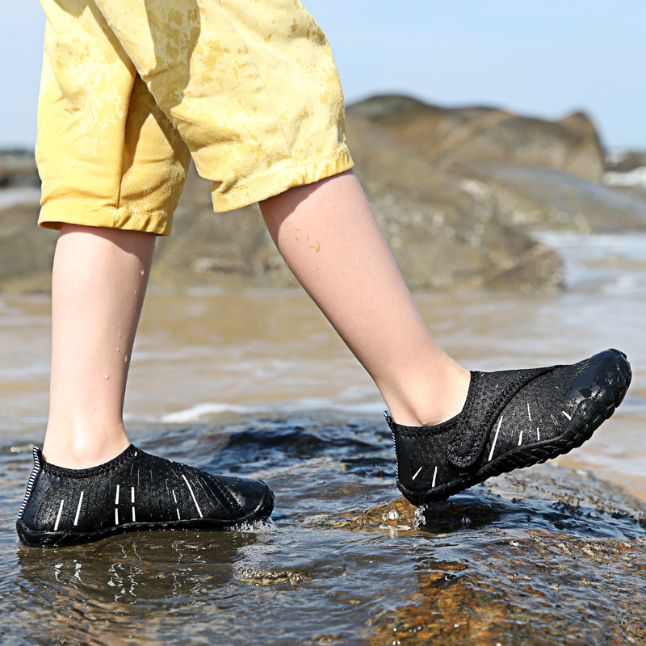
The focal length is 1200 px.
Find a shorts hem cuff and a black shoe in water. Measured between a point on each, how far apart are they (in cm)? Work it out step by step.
Shorts hem cuff: pixel (284, 181), depth: about 93.8 cm
Black shoe in water: pixel (132, 500), depth: about 100.3 cm
Difference in the image plane: about 28.9 cm
Depth difference = 100.3 - 93.8 = 6.5 cm
Straight-line distance = sqrt(difference in the image plane^2 + depth difference^2) = sqrt(28.9^2 + 6.5^2) = 29.6 cm
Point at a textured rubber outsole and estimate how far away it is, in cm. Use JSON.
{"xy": [127, 528], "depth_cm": 100.5}
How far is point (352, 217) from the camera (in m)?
0.966
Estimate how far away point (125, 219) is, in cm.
100.3
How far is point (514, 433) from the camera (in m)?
1.002
